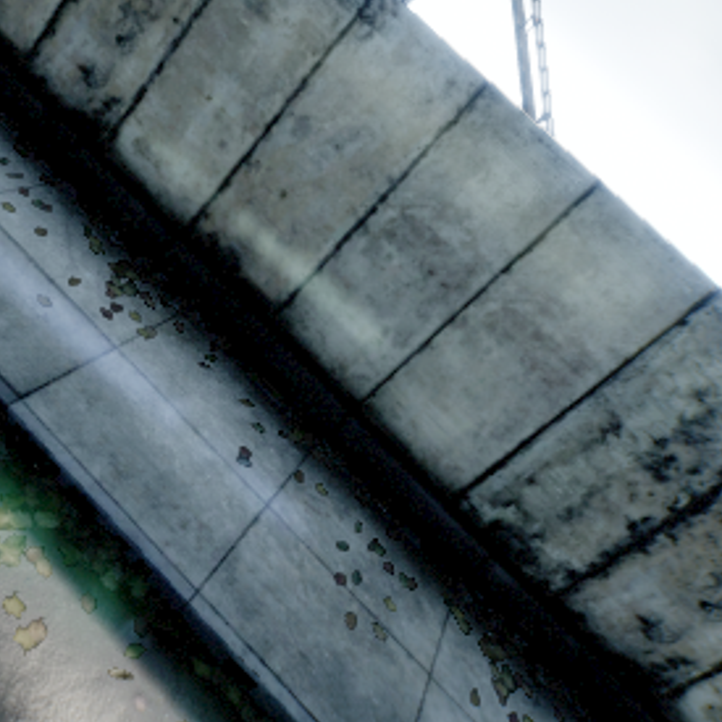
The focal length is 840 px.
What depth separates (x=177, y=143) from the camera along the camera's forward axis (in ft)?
25.9

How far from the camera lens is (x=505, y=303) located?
7.59 m

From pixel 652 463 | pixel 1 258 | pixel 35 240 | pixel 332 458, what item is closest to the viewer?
pixel 1 258

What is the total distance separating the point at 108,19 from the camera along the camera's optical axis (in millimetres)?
7683

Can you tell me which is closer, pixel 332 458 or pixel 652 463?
pixel 652 463

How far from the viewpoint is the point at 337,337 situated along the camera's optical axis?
807 cm

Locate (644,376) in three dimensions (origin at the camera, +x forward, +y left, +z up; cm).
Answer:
(750, -225, -10)

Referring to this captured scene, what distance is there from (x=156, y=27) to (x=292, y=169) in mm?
1906

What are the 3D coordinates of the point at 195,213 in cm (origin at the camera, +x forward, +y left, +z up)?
(806, 166, 146)

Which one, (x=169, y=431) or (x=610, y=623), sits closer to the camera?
(x=169, y=431)

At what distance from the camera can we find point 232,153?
25.5ft

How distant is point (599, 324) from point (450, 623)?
2904 millimetres

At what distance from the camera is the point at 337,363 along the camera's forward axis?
26.7ft

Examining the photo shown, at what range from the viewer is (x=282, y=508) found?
7153 millimetres

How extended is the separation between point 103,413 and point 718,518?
5.14 m

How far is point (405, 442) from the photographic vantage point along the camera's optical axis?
26.9 ft

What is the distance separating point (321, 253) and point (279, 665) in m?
3.67

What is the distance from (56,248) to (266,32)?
8.98 feet

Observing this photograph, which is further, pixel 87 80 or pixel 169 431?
pixel 87 80

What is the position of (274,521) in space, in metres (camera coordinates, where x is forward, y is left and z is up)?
(6.95, 0.75, -1.29)

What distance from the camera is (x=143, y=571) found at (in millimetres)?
5673

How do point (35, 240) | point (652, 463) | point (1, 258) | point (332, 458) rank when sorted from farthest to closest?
1. point (332, 458)
2. point (652, 463)
3. point (35, 240)
4. point (1, 258)

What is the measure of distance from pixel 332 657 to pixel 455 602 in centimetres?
206
